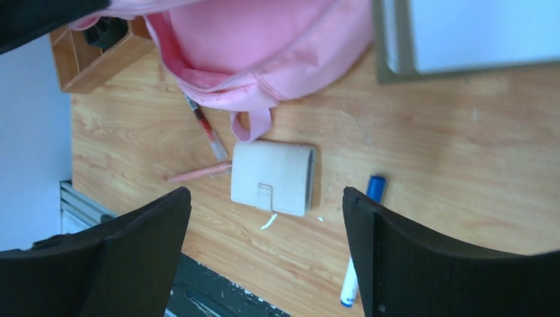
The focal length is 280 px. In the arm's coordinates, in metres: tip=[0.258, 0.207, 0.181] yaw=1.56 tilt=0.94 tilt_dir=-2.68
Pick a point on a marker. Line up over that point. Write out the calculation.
Marker: at (376, 186)
Going straight down, the gripper lands at: (358, 167)
Offset right in the picture ~ 0.021 m
Offset up in the picture ~ -0.016 m
Picture right, in the arm's axes = (cos(yaw), sin(yaw)) = (cos(1.56), sin(1.56)) = (0.011, 1.000)
Picture up, in the arm's axes = (-sin(yaw), cos(yaw)) = (-1.000, 0.011)
Move = offset right * picture right + offset up * picture up = 0.021 * (0.011, 1.000) + (-0.016) * (-1.000, 0.011) = (0.016, 0.021) m
New position = tip + move = (0.258, 0.207) + (0.016, 0.021) = (0.274, 0.228) m
Length of the move = sqrt(0.016**2 + 0.021**2) = 0.026 m
Already lined up (within 0.02 m)? 0.026 >= 0.02, so no
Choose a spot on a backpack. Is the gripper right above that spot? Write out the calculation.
Backpack: at (253, 53)
Going straight down, the gripper lands at: (358, 167)
Offset right in the picture ~ -0.088 m
Offset up in the picture ~ 0.114 m
Picture right, in the arm's axes = (cos(yaw), sin(yaw)) = (cos(1.56), sin(1.56)) = (0.011, 1.000)
Picture up, in the arm's axes = (-sin(yaw), cos(yaw)) = (-1.000, 0.011)
Move = offset right * picture right + offset up * picture up = -0.088 * (0.011, 1.000) + 0.114 * (-1.000, 0.011) = (-0.115, -0.087) m
New position = tip + move = (0.258, 0.207) + (-0.115, -0.087) = (0.143, 0.120) m
Length of the move = sqrt((-0.115)**2 + (-0.087)**2) = 0.144 m
Lined up (within 0.02 m)? 0.144 >= 0.02, so no
